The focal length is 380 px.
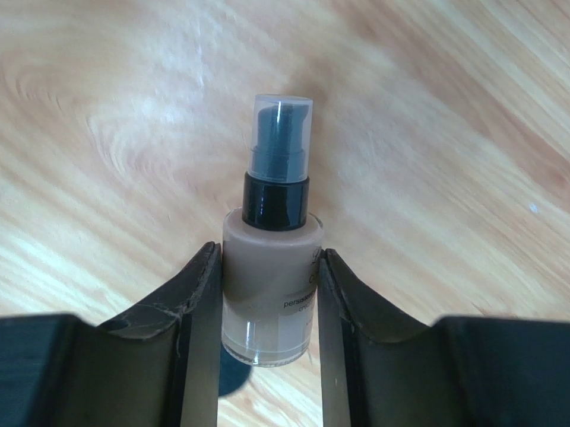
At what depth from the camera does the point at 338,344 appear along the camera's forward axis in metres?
0.09

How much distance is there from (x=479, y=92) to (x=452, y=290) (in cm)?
9.2

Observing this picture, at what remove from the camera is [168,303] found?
0.293 ft

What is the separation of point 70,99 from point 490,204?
183 mm

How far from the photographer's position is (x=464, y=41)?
0.470ft

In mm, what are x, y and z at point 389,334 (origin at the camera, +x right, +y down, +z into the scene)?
(19, 22, 69)

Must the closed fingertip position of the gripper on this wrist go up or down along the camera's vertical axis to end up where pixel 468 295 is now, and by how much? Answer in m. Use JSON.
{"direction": "down", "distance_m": 0.023}

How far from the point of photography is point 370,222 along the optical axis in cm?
17.3

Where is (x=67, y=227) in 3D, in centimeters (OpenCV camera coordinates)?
(-10.2, 0.7, 17.6)

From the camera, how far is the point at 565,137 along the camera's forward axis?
0.515ft

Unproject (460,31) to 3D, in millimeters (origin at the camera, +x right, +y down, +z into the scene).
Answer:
(65, -67, 142)

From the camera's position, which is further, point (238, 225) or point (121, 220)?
point (121, 220)

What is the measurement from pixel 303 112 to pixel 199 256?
60 mm

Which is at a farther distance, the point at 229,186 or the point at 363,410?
the point at 229,186

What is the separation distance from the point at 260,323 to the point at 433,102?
0.353 feet

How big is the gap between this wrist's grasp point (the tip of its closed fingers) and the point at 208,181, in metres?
0.04

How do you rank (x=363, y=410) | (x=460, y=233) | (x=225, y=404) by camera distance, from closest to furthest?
(x=363, y=410) → (x=460, y=233) → (x=225, y=404)

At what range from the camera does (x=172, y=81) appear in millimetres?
150

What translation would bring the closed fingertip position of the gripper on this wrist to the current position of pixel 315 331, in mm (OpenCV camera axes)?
(20, 43, 46)

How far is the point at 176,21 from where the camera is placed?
0.14 meters

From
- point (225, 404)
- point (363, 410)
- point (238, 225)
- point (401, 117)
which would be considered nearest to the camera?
point (363, 410)

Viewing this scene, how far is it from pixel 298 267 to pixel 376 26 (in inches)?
3.65

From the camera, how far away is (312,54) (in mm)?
146

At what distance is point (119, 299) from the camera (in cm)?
19.2

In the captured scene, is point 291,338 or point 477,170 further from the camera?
point 477,170

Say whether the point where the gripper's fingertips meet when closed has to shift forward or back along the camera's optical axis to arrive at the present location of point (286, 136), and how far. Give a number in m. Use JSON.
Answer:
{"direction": "back", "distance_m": 0.032}

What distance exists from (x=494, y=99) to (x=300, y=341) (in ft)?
0.39
